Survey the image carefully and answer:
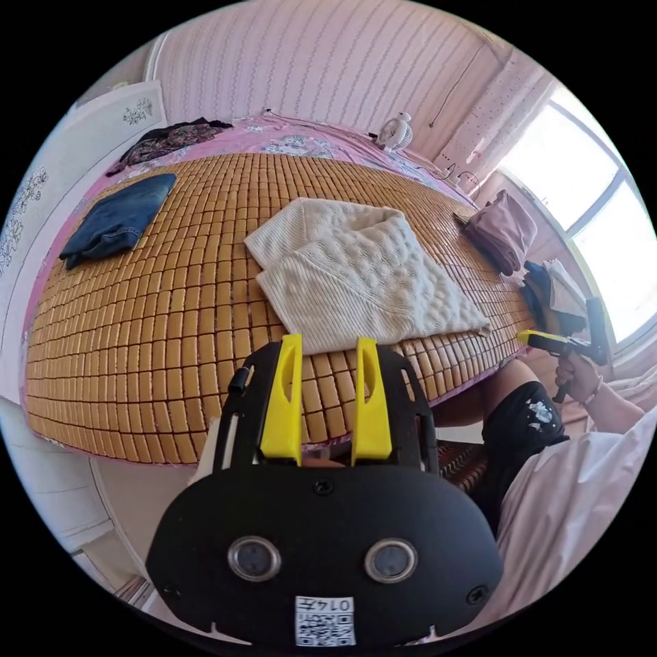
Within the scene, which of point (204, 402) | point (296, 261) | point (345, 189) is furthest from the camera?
point (345, 189)

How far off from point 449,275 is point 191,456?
65.1cm

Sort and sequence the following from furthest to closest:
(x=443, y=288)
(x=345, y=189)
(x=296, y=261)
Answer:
(x=345, y=189), (x=443, y=288), (x=296, y=261)

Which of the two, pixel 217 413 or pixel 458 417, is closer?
pixel 217 413

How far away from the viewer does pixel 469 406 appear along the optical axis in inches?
19.48

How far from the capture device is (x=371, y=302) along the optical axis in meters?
0.302

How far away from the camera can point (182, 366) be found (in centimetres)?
21.1

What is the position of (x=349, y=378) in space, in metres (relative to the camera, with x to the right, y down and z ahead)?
(0.024, 0.062, 0.267)

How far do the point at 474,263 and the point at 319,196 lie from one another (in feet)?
1.836

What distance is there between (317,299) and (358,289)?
0.225ft

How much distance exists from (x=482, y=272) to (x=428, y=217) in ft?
0.916

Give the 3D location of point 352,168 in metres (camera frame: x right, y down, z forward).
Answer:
(0.078, -0.650, 0.586)

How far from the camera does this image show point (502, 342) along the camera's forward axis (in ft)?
1.377

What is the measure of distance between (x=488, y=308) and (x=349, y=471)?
0.625m

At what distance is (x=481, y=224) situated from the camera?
527mm

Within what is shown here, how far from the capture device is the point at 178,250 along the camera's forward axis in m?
0.266

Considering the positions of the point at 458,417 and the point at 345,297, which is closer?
the point at 345,297

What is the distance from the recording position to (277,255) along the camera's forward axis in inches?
11.97

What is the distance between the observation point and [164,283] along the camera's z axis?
240mm

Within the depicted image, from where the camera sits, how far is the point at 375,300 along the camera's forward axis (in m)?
0.306

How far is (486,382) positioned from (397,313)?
423mm

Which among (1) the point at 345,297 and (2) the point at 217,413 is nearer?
(2) the point at 217,413

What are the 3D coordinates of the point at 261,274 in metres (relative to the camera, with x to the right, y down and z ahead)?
(-0.110, -0.093, 0.276)
